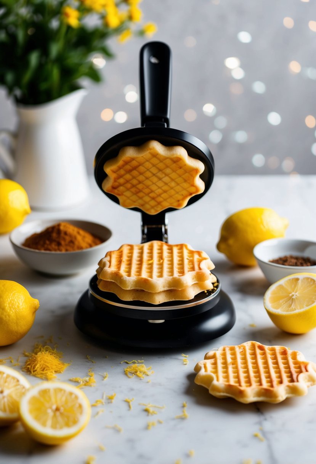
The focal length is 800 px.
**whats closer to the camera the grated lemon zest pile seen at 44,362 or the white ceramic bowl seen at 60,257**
the grated lemon zest pile

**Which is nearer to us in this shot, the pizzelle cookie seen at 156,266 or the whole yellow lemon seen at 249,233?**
the pizzelle cookie

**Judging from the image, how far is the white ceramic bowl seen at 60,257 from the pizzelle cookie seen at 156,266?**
14.9 cm

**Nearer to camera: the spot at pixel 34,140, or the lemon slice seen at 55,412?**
the lemon slice seen at 55,412

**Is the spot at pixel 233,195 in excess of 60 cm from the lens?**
yes

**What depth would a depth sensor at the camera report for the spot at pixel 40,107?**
109.0 cm

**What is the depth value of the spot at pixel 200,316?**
74.5 cm

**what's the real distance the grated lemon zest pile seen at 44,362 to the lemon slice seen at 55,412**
9.9 cm

